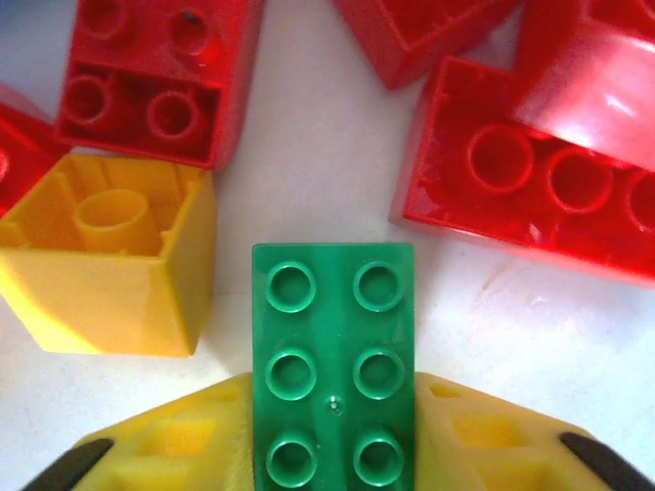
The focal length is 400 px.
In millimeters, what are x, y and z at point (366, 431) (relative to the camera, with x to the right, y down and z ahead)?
(7, 35, 75)

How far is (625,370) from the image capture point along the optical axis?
3.88 inches

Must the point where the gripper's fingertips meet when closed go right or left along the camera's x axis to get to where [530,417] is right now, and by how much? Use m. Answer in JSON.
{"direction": "right", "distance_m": 0.033}

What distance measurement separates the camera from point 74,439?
3.75 inches

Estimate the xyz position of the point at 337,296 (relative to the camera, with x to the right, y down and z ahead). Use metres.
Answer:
(0.002, 0.010, 0.077)

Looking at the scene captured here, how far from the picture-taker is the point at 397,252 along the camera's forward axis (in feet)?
0.254

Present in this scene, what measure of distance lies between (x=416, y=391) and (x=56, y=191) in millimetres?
81

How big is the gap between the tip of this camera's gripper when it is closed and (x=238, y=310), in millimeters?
30

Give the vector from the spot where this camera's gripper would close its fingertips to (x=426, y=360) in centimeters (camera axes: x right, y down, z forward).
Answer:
(2.2, -0.7, 0.4)

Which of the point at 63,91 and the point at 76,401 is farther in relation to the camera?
the point at 76,401

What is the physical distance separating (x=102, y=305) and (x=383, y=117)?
2.84 inches

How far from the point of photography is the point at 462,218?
0.075 metres

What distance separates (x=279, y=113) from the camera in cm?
9.6

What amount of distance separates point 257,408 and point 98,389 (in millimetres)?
46

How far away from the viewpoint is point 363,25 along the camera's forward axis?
0.274 feet

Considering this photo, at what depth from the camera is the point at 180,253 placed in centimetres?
7.4

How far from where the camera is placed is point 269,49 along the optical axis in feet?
0.314

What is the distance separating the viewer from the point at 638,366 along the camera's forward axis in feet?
0.324

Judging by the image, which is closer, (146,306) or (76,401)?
(146,306)

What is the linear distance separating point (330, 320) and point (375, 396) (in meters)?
0.016

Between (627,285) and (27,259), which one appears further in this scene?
(627,285)

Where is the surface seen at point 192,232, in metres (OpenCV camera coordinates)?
(-0.027, -0.002, 0.079)

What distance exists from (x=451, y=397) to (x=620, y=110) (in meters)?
0.057

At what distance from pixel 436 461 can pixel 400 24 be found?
7.6 centimetres
